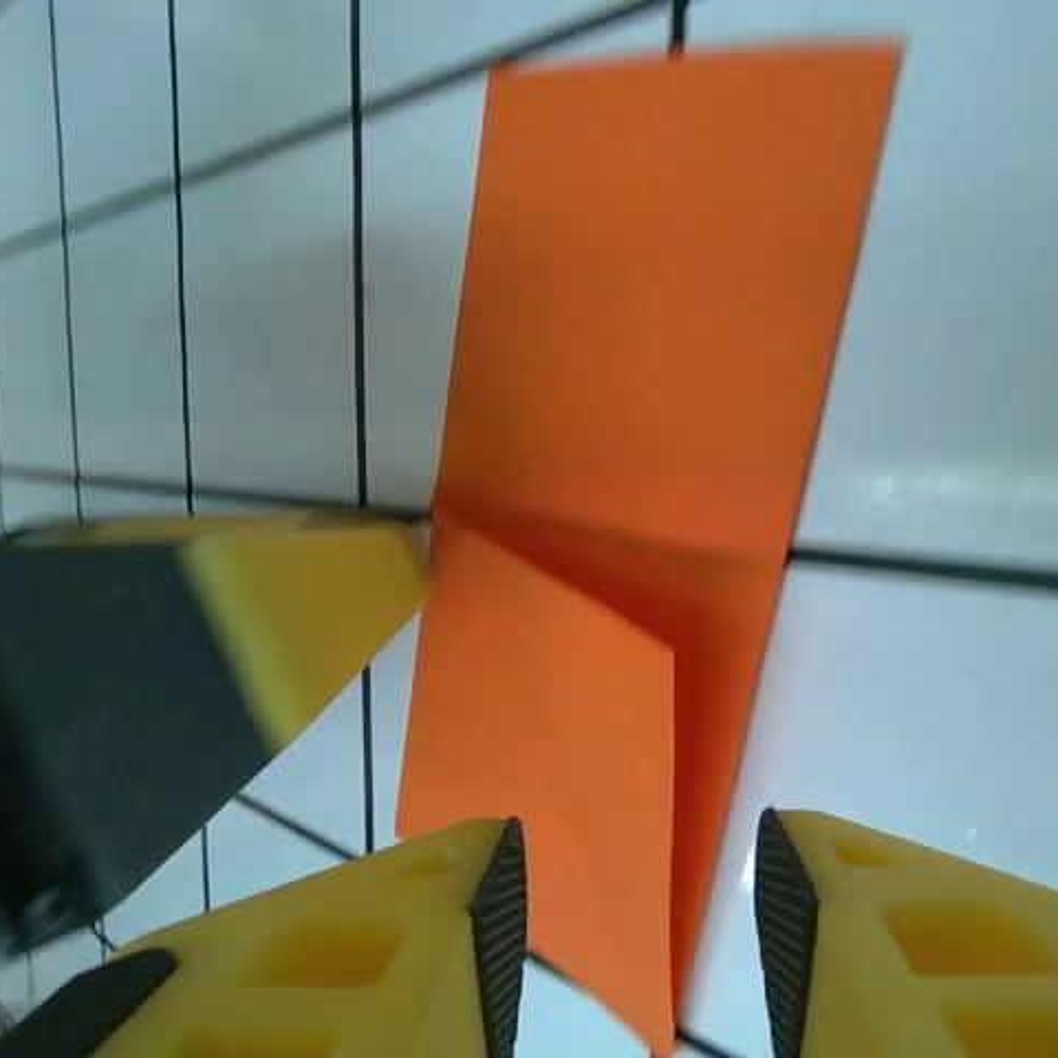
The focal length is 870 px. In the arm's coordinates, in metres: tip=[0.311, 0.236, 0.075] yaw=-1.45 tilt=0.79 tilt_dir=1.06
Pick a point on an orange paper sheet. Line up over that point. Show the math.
Orange paper sheet: pixel (671, 208)
Where the gripper would land: (889, 733)
Error right in the image ≈ -0.039 m
Error up in the image ≈ 0.093 m
Image right, in the arm's axes = (cos(yaw), sin(yaw)) = (cos(-1.45), sin(-1.45)) = (0.121, -0.993)
Image up, in the arm's axes = (-sin(yaw), cos(yaw)) = (0.993, 0.121)
Move = error right · image right + error up · image up = -0.039 · (0.121, -0.993) + 0.093 · (0.993, 0.121) = (0.088, 0.050) m
New position = tip + move = (0.311, 0.236) + (0.088, 0.050) = (0.399, 0.286) m
Length of the move = √(0.088² + 0.050²) = 0.101 m
Lined up already (within 0.02 m)? 0.101 ≥ 0.02, so no
